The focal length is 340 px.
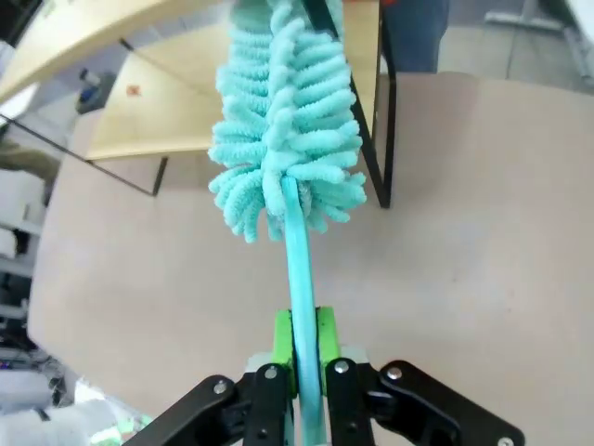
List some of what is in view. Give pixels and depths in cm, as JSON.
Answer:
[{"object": "handle", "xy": [299, 250], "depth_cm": 12.6}]

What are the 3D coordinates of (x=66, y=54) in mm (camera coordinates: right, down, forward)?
(-170, -129, 180)

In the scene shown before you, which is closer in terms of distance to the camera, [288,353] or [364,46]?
[288,353]

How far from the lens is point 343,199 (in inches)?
5.37

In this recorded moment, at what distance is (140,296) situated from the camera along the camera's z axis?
20.27 inches

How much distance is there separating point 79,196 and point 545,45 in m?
2.008

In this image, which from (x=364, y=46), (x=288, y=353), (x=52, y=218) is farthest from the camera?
(x=52, y=218)

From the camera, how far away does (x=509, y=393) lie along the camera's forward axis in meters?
0.311

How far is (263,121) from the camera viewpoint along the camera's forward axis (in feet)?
0.421

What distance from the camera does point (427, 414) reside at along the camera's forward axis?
8.1cm

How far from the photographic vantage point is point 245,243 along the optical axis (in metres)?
0.472

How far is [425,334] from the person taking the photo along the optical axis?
1.201 feet

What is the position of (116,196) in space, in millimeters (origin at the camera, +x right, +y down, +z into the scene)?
(-359, -65, 595)

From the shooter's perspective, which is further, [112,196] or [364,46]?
[112,196]

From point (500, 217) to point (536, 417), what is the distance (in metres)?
0.261

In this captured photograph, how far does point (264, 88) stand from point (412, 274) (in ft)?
1.055

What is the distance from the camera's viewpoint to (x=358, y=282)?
0.409m

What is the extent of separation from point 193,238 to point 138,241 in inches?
4.89
